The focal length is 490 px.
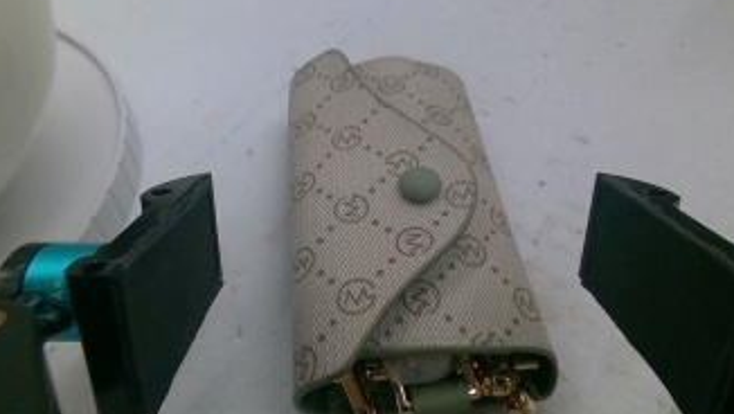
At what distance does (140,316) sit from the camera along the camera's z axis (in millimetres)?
71

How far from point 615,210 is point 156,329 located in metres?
0.086

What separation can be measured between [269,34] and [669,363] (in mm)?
192

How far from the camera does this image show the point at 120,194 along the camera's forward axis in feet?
0.468

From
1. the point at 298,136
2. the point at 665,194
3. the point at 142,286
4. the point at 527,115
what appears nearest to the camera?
the point at 142,286

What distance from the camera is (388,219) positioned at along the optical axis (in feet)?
0.363

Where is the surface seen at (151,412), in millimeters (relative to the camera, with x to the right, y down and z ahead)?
(-32, 31, 73)

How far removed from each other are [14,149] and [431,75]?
11.1cm

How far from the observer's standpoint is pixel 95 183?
0.137 m

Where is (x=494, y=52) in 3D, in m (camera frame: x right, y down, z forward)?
(0.058, -0.071, 0.223)

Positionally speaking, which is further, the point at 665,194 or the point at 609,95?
the point at 609,95

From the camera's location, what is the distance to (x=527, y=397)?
0.111 m

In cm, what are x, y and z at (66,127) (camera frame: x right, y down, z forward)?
(-9.3, -2.5, 14.8)

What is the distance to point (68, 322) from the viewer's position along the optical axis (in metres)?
0.072

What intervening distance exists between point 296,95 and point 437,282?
7.8cm

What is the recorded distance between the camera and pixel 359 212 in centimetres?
11.3

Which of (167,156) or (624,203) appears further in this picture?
(167,156)

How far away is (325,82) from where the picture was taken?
0.478 ft

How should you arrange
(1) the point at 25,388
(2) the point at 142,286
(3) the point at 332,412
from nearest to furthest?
(1) the point at 25,388
(2) the point at 142,286
(3) the point at 332,412

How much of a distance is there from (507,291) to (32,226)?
0.120 meters

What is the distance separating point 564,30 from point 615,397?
7.19 inches

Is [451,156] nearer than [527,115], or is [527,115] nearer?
[451,156]

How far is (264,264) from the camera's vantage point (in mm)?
139
